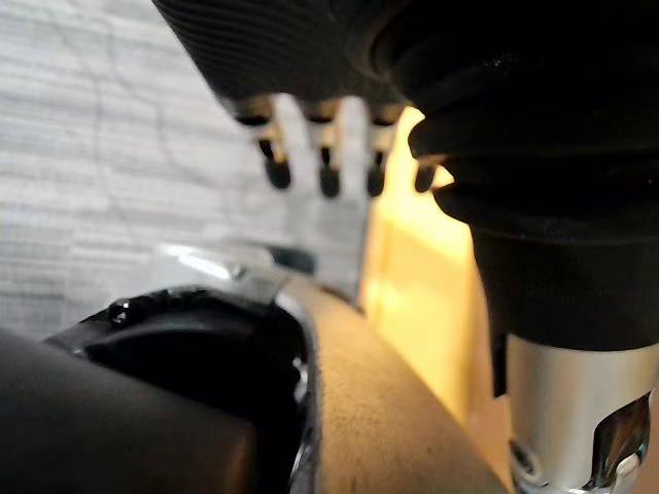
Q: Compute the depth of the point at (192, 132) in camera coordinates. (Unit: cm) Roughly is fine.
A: Around 55 cm
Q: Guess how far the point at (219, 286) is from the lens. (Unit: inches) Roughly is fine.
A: Around 4 in
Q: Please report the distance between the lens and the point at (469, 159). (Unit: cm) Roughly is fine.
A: Around 6 cm
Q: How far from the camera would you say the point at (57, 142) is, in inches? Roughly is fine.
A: Around 20 in
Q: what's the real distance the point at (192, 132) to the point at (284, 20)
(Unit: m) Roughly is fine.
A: Around 0.57 m
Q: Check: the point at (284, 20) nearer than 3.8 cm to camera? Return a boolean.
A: False
